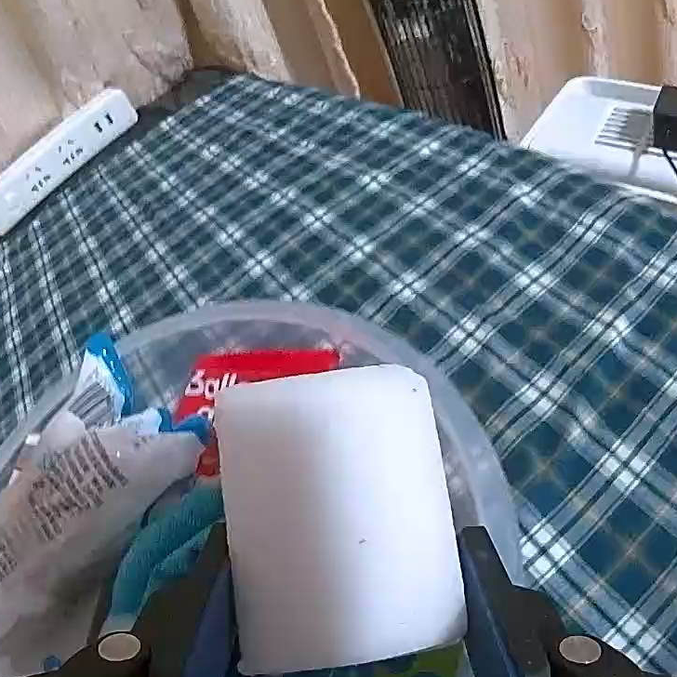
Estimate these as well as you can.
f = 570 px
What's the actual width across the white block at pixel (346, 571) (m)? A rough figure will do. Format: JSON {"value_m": 0.04}
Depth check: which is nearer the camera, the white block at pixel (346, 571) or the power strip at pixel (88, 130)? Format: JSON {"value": "white block"}
